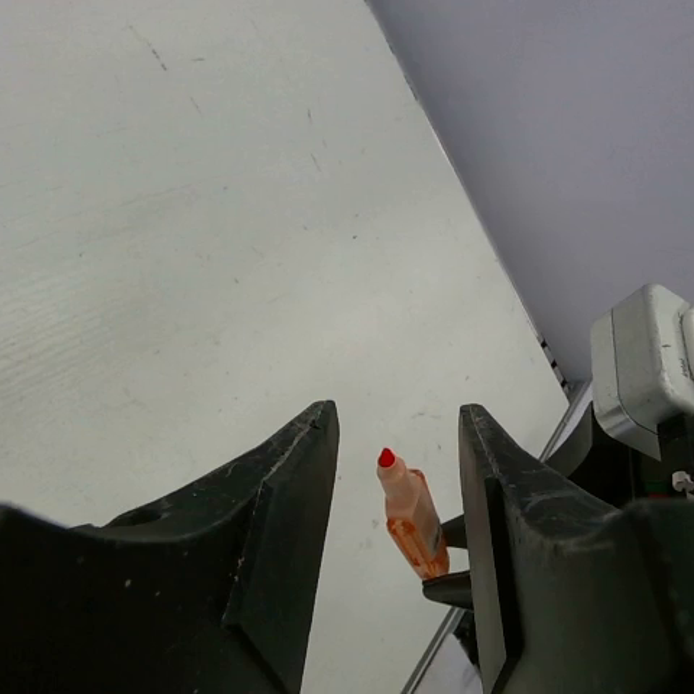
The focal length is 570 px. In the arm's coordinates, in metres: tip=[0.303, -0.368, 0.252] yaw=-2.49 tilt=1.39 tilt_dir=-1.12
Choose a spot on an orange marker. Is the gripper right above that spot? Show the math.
Orange marker: at (414, 524)
Going straight down, the gripper lands at: (84, 505)
Offset right in the picture ≈ 0.062 m
Offset up in the picture ≈ -0.018 m
Picture right, in the arm's axes = (cos(yaw), sin(yaw)) = (cos(-2.49), sin(-2.49)) = (-0.795, -0.606)
Picture up, in the arm's axes = (-sin(yaw), cos(yaw)) = (0.606, -0.795)
Move = offset right * picture right + offset up * picture up = 0.062 * (-0.795, -0.606) + (-0.018) * (0.606, -0.795) = (-0.060, -0.023) m
Target = tip + move = (0.303, -0.368) + (-0.060, -0.023) = (0.243, -0.391) m
Distance to move = sqrt((-0.060)^2 + (-0.023)^2) = 0.064 m
Lined up (within 0.02 m)? 0.064 >= 0.02, so no
